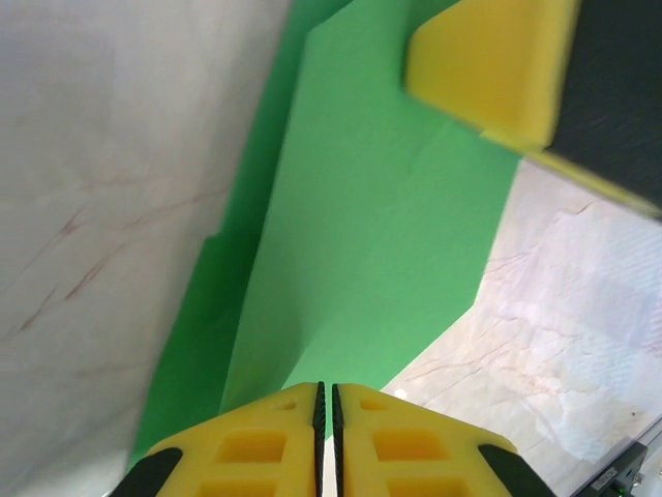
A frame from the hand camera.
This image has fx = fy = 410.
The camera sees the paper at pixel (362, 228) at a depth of 10 centimetres.
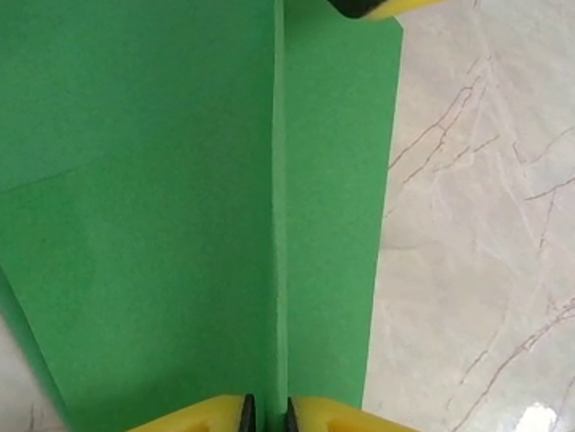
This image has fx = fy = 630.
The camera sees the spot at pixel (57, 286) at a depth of 10 centimetres.
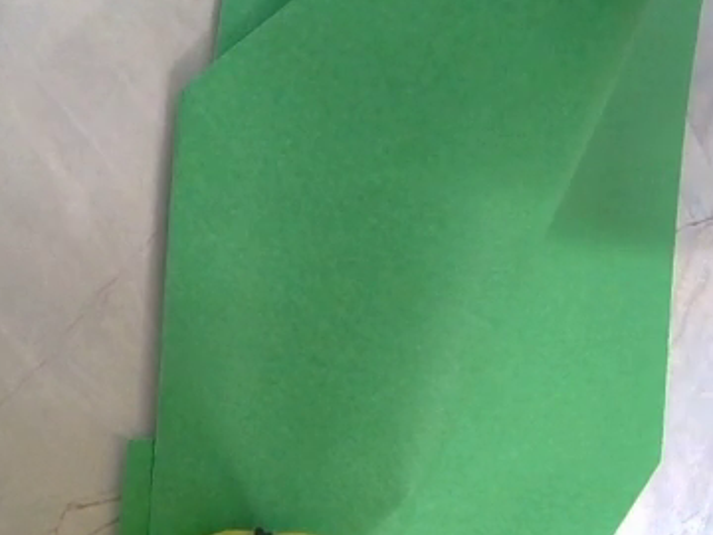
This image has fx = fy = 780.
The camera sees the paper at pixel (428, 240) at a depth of 10 centimetres.
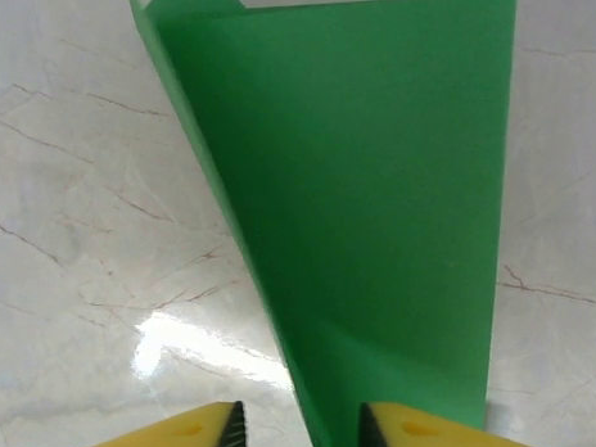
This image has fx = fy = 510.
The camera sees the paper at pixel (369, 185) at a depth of 12 centimetres.
